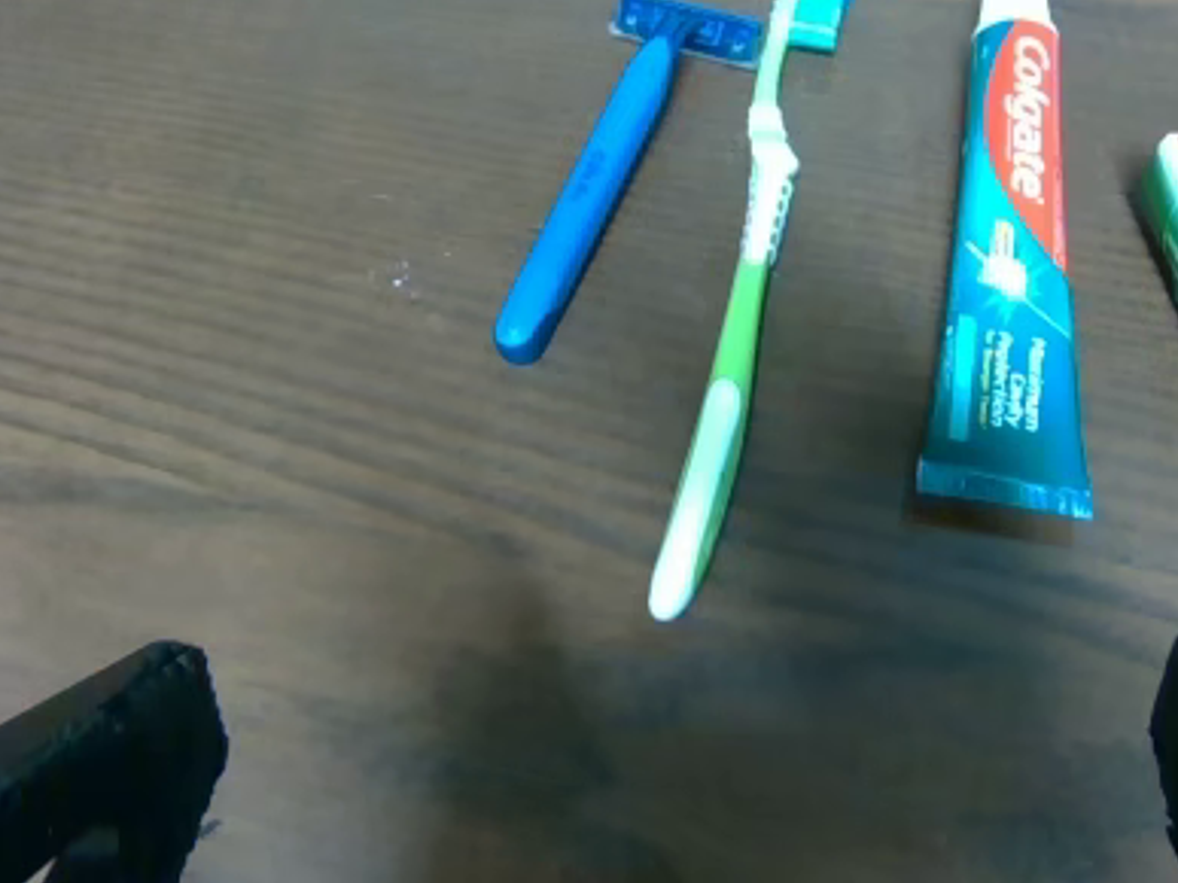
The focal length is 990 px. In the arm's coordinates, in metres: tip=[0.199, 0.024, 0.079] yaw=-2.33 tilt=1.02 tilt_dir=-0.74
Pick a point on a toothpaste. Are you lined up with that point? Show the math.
Toothpaste: pixel (1002, 458)
Going straight down, the gripper lands at: (664, 814)
Offset right in the image: about 0.067 m
Offset up in the image: about 0.063 m
Image right, in the arm's axes = (cos(yaw), sin(yaw)) = (cos(-2.33), sin(-2.33)) = (-0.688, -0.725)
Image up, in the arm's axes = (-sin(yaw), cos(yaw)) = (0.725, -0.688)
Move = offset right * image right + offset up * image up = 0.067 * (-0.688, -0.725) + 0.063 * (0.725, -0.688) = (0.000, -0.092) m
New position = tip + move = (0.199, 0.024) + (0.000, -0.092) = (0.199, -0.068) m
Length of the move = sqrt(0.000^2 + (-0.092)^2) = 0.092 m
Lined up (within 0.02 m)? 0.092 >= 0.02, so no
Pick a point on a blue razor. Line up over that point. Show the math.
Blue razor: pixel (677, 28)
Going straight down, the gripper lands at: (664, 814)
Offset right in the image: about 0.003 m
Offset up in the image: about 0.189 m
Image right, in the arm's axes = (cos(yaw), sin(yaw)) = (cos(-2.33), sin(-2.33)) = (-0.688, -0.725)
Image up, in the arm's axes = (-sin(yaw), cos(yaw)) = (0.725, -0.688)
Move = offset right * image right + offset up * image up = 0.003 * (-0.688, -0.725) + 0.189 * (0.725, -0.688) = (0.135, -0.132) m
New position = tip + move = (0.199, 0.024) + (0.135, -0.132) = (0.334, -0.108) m
Length of the move = sqrt(0.135^2 + (-0.132)^2) = 0.189 m
Lined up to begin with (within 0.02 m)? 0.189 >= 0.02, so no
